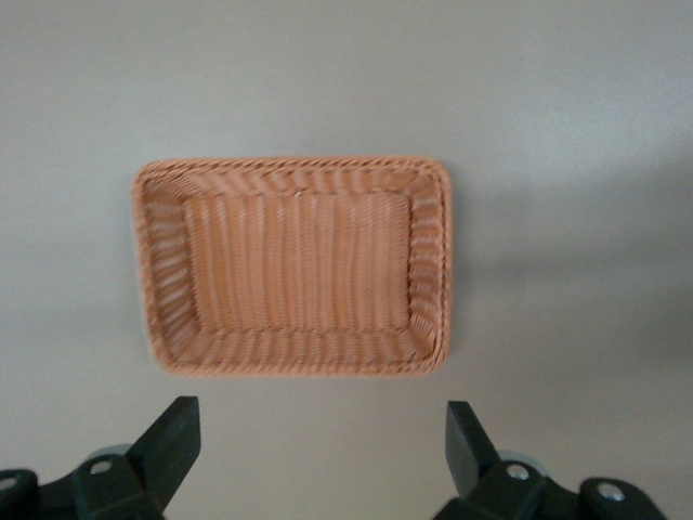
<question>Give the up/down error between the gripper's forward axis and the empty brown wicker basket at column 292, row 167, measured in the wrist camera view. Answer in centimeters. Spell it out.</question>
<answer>fourteen centimetres up</answer>
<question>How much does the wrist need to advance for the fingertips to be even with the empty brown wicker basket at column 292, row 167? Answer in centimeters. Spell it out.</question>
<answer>twenty-nine centimetres</answer>
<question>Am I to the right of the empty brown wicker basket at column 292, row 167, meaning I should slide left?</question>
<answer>yes</answer>
